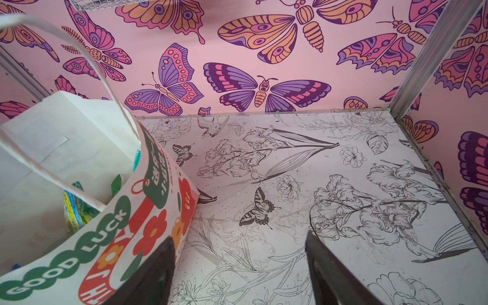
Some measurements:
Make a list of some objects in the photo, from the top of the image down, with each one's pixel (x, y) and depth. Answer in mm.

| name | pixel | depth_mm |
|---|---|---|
| white paper shopping bag | [144, 199] | 155 |
| yellow blue snack packet | [78, 213] | 208 |

